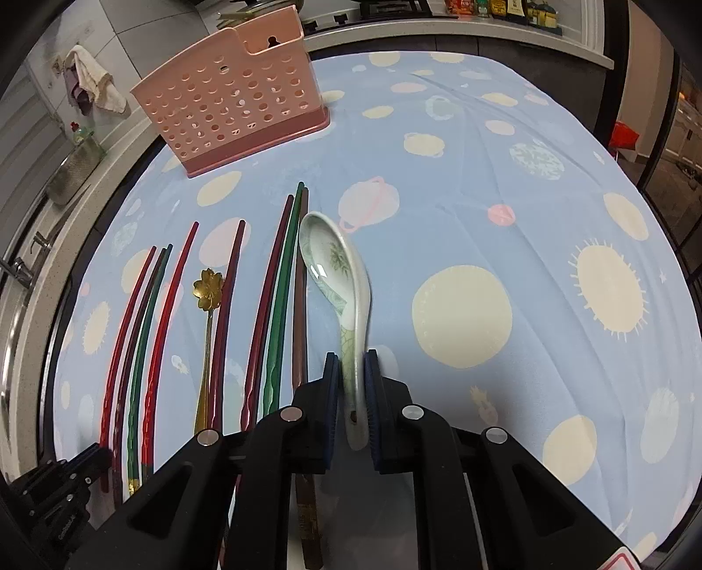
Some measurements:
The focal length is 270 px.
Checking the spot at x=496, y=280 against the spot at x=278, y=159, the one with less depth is the spot at x=496, y=280.
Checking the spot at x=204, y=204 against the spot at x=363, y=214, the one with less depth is the spot at x=363, y=214.
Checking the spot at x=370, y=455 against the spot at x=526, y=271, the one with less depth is the spot at x=370, y=455.
